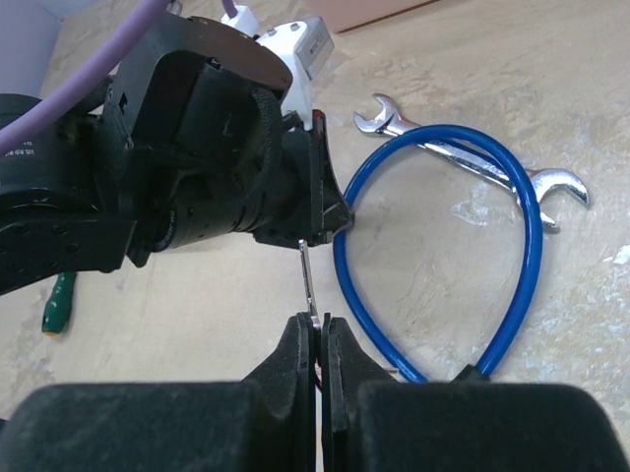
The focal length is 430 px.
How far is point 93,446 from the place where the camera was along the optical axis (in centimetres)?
3.1

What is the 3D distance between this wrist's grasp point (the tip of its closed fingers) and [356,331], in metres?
0.23

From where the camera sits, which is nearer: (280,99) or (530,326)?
(280,99)

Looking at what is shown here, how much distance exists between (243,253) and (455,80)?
0.27 meters

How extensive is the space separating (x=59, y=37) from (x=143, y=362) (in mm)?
683

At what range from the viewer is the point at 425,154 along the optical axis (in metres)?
0.39

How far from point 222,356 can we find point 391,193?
0.23 m

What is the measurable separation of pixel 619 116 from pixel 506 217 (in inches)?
4.49

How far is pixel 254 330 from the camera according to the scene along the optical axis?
42.0 centimetres

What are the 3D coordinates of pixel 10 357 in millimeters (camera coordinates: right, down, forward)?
(-419, 167, 591)

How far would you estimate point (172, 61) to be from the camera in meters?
0.17

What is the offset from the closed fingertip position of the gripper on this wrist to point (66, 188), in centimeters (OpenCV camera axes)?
(-10.5, -4.8, 3.0)

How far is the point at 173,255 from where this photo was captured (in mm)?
501

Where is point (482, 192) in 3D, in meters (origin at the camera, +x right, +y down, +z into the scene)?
(0.141, -0.037, 0.354)

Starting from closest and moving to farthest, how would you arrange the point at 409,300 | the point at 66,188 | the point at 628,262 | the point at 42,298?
the point at 66,188
the point at 628,262
the point at 409,300
the point at 42,298

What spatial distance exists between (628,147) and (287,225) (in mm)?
262

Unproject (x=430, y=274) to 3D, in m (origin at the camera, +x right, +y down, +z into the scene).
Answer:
(0.097, 0.033, 0.355)

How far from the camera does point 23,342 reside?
588 mm

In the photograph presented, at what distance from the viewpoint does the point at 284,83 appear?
7.94 inches

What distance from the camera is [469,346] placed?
0.32m

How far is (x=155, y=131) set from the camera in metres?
0.19

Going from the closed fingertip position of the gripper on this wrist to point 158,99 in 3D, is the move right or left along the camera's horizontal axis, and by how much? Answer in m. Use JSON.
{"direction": "left", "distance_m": 0.068}

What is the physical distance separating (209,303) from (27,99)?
0.948ft

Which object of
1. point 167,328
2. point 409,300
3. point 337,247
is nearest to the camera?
point 409,300

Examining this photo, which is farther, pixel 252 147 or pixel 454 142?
pixel 454 142

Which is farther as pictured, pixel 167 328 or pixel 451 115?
pixel 167 328

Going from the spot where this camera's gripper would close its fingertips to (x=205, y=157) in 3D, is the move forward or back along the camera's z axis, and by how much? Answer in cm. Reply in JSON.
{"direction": "forward", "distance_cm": 5.9}
